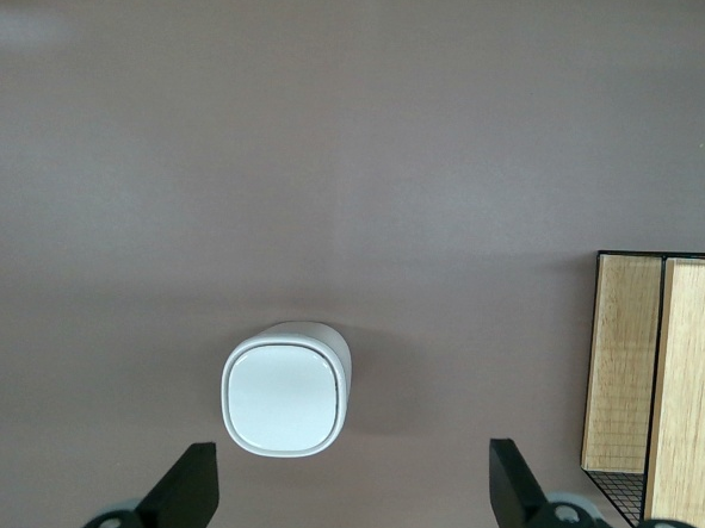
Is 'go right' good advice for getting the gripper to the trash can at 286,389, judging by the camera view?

no

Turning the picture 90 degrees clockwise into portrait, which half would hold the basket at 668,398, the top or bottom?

bottom

